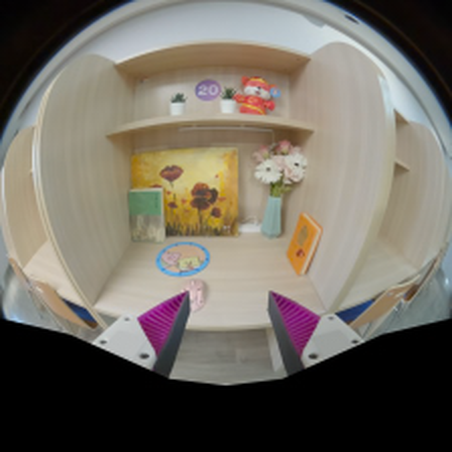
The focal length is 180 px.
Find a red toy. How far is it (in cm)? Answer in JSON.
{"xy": [255, 93], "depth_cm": 54.2}
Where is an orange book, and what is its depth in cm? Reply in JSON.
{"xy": [303, 245], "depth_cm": 56.3}
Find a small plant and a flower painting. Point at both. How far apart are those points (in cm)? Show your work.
Small plant: at (176, 99), depth: about 47.8 cm
Flower painting: at (186, 192), depth: about 75.5 cm
Difference across the image: about 29.1 cm
Depth difference = 75.5 - 47.8 = 27.7 cm
Total distance = sqrt(difference across the image^2 + depth difference^2) = sqrt(29.1^2 + 27.7^2) = 40.2 cm
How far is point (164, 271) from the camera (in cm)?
60.2
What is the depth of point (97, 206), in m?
0.492
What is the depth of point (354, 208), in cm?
33.8
